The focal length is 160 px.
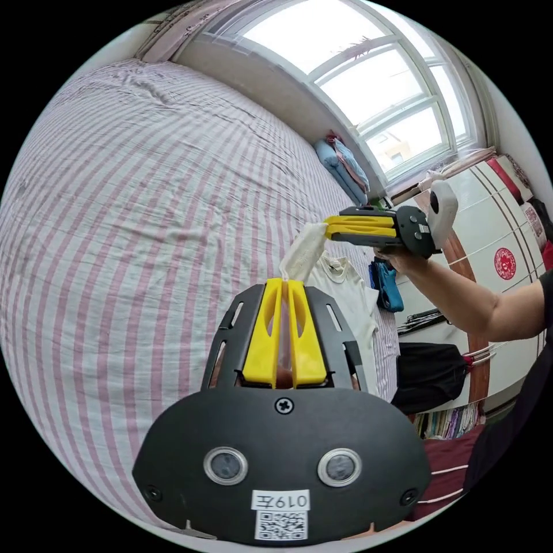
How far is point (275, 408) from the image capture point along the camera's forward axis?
4.7cm

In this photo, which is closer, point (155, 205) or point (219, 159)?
point (155, 205)

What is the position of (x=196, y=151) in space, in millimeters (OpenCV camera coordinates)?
(-263, -412, 376)

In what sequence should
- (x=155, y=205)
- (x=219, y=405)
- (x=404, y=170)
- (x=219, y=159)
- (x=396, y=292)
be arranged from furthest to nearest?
1. (x=404, y=170)
2. (x=396, y=292)
3. (x=219, y=159)
4. (x=155, y=205)
5. (x=219, y=405)

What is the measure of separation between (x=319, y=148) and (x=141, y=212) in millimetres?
2064

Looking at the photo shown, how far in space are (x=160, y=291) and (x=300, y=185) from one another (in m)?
0.833

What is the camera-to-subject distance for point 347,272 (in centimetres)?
76.3

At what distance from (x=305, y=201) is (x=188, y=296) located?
692mm

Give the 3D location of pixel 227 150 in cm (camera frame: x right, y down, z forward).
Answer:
(-19.9, -49.7, 47.9)

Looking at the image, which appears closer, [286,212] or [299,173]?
[286,212]

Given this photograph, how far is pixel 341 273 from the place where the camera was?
71.1cm

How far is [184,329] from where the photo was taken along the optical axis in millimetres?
247

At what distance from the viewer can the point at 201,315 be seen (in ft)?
0.913

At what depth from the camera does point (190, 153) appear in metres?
0.358

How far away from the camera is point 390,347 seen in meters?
0.928

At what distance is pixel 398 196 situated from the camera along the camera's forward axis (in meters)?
2.356

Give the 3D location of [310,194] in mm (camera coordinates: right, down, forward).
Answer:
(174, -479, 821)

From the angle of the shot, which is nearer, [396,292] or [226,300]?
[226,300]

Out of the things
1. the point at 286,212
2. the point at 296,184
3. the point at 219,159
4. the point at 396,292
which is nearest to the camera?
the point at 219,159

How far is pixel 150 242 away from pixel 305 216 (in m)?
0.592

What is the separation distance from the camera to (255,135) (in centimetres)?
67.7

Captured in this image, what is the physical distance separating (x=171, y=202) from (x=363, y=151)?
8.614 ft

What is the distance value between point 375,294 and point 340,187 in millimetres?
1185
